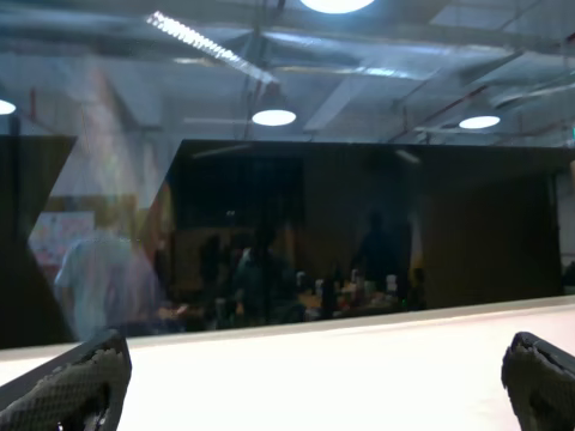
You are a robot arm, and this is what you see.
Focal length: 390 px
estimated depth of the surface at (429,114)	103.5 cm.
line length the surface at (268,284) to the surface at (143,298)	27.1 cm.
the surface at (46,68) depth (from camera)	85.7 cm.
